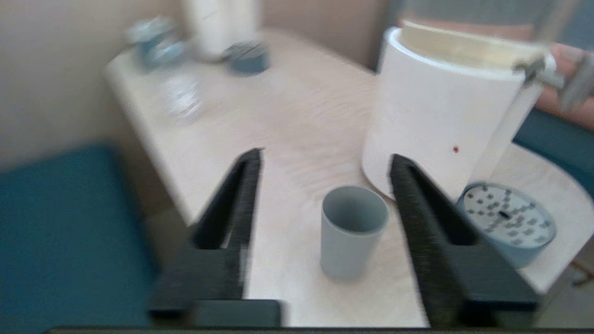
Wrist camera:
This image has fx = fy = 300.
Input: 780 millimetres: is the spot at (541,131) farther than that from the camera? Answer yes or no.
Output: yes
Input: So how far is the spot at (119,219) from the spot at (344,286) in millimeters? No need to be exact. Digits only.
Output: 705
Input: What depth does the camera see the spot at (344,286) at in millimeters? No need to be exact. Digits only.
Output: 404
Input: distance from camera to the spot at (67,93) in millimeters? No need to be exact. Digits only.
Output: 999
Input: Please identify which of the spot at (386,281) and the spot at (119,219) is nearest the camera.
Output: spot at (386,281)
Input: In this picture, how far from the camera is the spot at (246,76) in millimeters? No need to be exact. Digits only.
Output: 914
